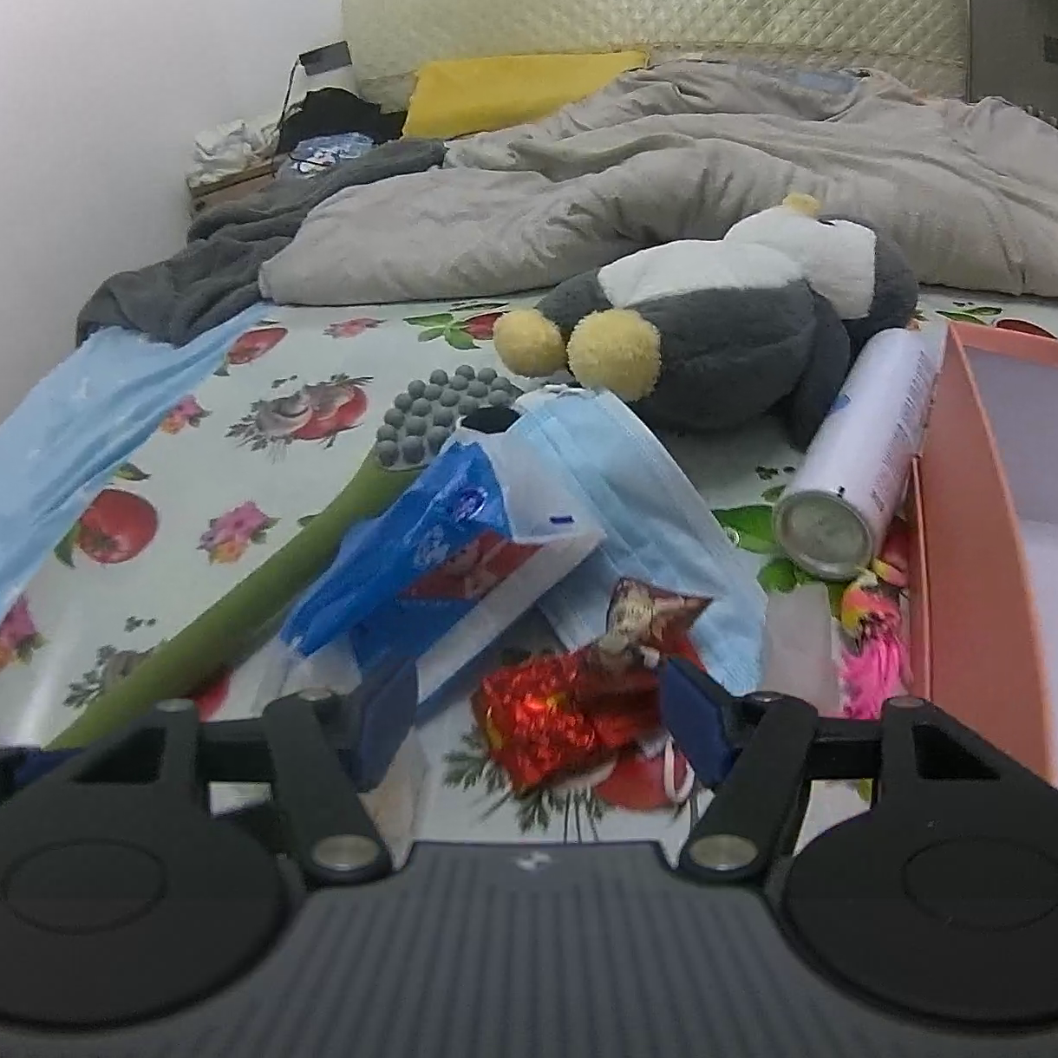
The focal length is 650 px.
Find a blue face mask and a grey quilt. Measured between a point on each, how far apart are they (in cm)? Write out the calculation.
Blue face mask: pixel (663, 538), depth ≈ 30.5 cm
Grey quilt: pixel (678, 150), depth ≈ 54.6 cm
Difference in the image plane ≈ 37.2 cm
Depth difference = 54.6 − 30.5 = 24.1 cm
Distance = √(difference in the image plane² + depth difference²) = √(37.2² + 24.1²) = 44.3 cm
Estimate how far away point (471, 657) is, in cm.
28.3
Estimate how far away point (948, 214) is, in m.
0.488
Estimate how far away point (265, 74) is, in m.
1.615
